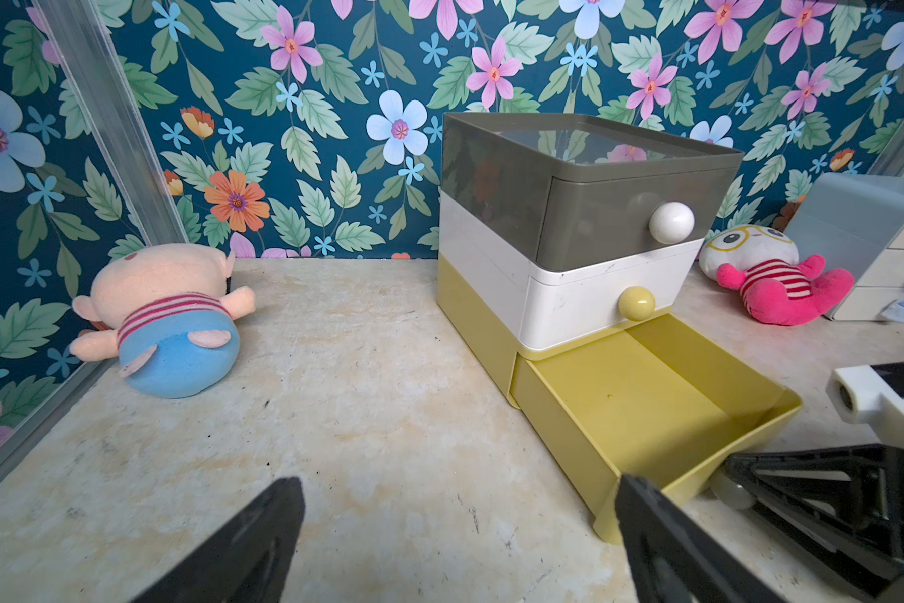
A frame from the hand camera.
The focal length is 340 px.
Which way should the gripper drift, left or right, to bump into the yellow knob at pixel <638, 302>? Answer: right
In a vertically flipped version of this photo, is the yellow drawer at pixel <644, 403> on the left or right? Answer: right
